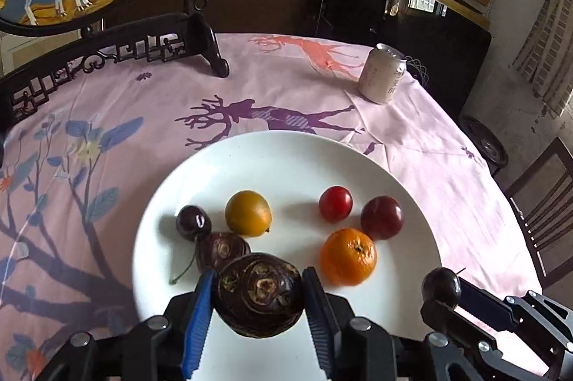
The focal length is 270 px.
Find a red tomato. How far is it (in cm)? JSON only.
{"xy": [336, 201], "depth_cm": 22.0}
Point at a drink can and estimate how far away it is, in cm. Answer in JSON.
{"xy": [384, 67], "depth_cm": 33.4}
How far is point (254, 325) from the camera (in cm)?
10.5
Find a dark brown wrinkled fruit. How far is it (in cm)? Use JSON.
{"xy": [258, 293], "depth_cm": 10.6}
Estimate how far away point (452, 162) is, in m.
0.32
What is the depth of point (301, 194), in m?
0.25
